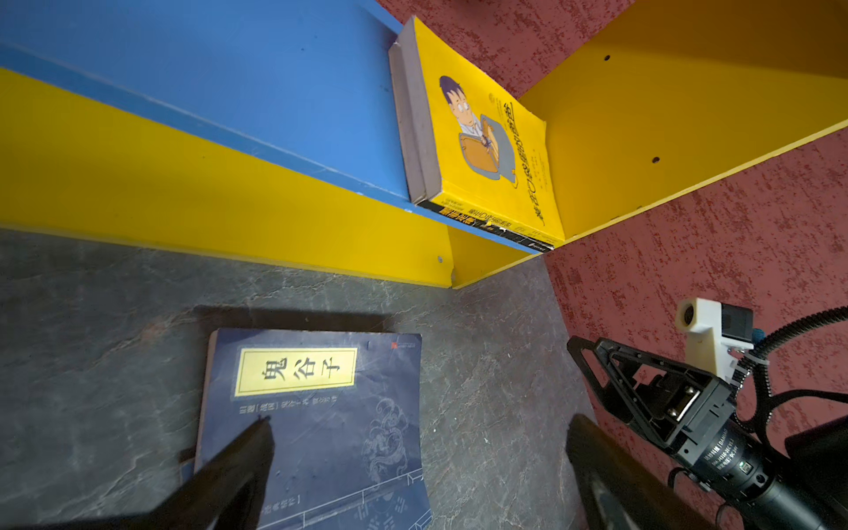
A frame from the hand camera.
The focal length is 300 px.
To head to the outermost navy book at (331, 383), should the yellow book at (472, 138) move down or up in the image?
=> down
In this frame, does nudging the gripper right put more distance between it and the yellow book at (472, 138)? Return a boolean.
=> false
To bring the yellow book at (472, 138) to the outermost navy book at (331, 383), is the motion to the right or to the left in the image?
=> left
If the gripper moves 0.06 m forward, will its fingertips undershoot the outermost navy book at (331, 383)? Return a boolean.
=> true
